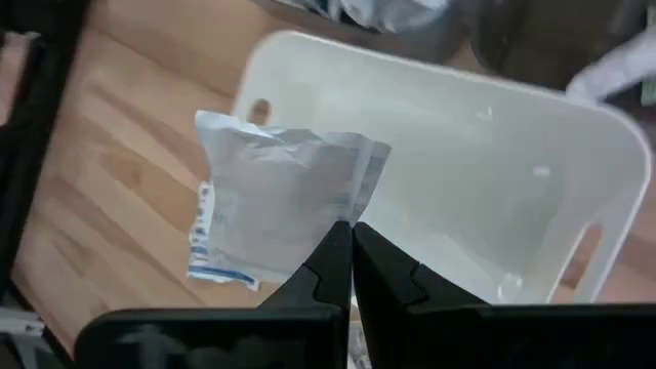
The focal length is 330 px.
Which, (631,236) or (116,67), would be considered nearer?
(631,236)

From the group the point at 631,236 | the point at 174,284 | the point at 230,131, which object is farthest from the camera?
the point at 174,284

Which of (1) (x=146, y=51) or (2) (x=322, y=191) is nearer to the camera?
(2) (x=322, y=191)

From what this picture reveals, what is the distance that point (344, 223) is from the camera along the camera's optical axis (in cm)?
10.4

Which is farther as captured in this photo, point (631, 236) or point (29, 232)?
point (29, 232)

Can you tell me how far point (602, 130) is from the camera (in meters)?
0.134

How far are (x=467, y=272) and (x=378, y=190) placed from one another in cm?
8.0

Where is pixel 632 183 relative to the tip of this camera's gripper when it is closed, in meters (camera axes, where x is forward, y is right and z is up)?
(0.015, 0.105, 0.018)

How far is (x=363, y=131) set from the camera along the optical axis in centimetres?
24.7

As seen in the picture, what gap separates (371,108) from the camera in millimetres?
245

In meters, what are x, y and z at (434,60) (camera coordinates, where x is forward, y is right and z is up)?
(0.227, 0.074, 0.083)

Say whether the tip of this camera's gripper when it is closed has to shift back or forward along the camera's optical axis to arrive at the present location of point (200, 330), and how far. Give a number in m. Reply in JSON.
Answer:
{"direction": "back", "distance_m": 0.076}

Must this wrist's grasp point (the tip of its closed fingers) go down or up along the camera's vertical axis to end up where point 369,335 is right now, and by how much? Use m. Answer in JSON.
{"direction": "down", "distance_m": 0.021}

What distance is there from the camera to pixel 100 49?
0.400 metres

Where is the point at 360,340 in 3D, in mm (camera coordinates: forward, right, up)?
(242, 25, -115)

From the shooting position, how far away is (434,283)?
0.067 metres

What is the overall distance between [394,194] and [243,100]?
119 mm

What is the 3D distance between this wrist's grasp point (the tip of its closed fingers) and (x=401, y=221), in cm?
13.3

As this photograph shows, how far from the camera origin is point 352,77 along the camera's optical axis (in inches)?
9.57

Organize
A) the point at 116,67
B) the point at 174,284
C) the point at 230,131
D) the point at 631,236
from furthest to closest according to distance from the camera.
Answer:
the point at 116,67 > the point at 174,284 > the point at 631,236 > the point at 230,131

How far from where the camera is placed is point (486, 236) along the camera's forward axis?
209mm

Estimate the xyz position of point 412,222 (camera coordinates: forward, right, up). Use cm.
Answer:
(23.1, 6.0, -2.8)

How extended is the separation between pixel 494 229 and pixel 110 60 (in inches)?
17.32

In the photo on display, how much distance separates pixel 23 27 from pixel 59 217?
0.230 meters

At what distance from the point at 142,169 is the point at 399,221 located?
283mm

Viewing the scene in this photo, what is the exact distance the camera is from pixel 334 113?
0.257 meters

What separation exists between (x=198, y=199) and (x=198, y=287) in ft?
0.278
